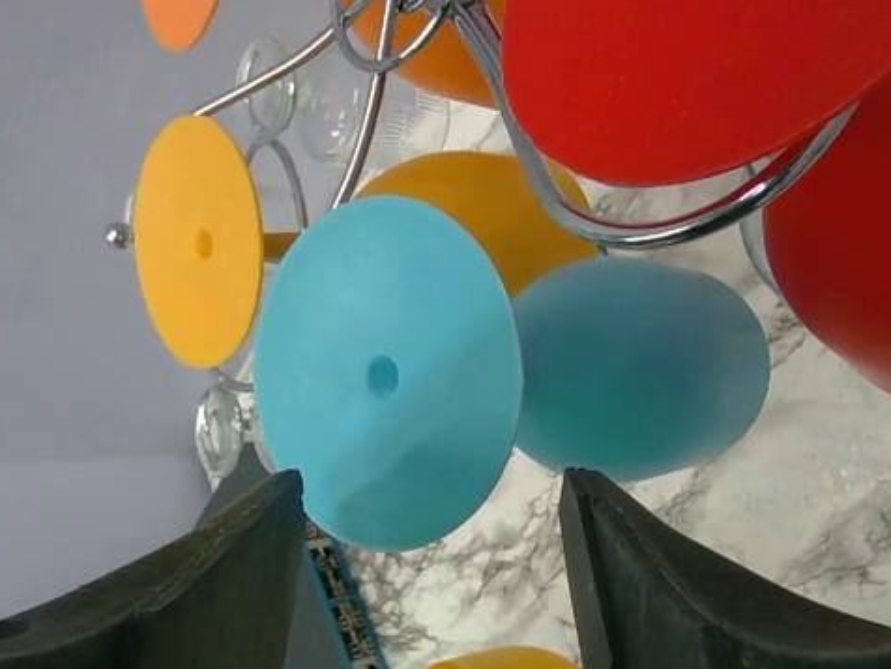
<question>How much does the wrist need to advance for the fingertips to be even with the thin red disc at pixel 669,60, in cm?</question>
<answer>About 1.5cm</answer>
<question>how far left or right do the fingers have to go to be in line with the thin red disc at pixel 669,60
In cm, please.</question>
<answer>3.3cm right</answer>
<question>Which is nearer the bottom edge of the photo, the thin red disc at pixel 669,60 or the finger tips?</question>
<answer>The finger tips</answer>
